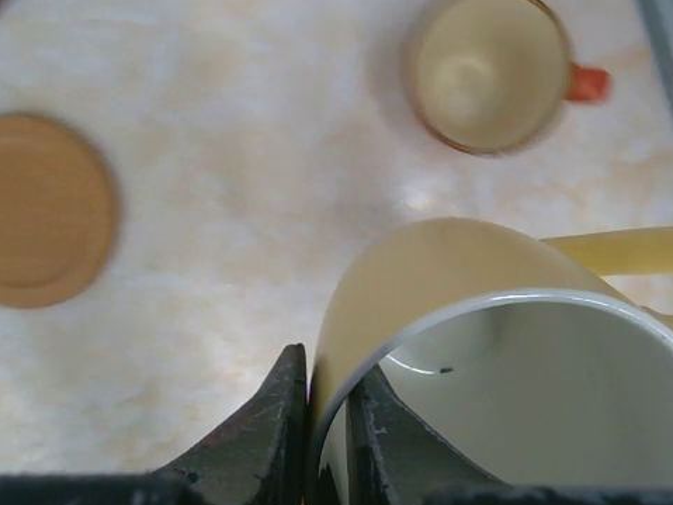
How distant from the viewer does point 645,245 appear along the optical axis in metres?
0.13

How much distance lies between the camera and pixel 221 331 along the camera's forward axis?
11.82 inches

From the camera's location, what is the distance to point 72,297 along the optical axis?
298mm

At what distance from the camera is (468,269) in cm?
11.0

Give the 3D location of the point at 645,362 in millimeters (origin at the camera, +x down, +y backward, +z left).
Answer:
(22, -121, -63)

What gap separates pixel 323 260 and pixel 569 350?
0.16 m

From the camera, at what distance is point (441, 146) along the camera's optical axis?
294mm

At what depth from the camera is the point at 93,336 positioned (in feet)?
0.98

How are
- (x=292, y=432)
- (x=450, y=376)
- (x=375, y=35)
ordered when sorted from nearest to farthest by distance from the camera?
(x=292, y=432) → (x=450, y=376) → (x=375, y=35)

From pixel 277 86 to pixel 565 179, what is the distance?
0.480 feet

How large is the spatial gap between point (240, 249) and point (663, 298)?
0.21 m

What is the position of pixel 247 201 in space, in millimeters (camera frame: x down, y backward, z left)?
(-24, -295, 43)

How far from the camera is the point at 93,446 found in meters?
0.30

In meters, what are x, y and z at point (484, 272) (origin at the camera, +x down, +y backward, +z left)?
(0.003, -0.107, -0.026)

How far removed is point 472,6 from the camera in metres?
0.24

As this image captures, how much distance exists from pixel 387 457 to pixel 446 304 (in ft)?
0.10

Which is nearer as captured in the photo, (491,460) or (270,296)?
(491,460)

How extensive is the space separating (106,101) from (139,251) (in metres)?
0.07

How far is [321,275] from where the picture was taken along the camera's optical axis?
29.8 centimetres

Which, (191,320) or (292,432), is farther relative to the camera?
(191,320)

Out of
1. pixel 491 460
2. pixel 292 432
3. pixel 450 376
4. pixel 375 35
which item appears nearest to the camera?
pixel 292 432

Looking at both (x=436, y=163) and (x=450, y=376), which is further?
(x=436, y=163)
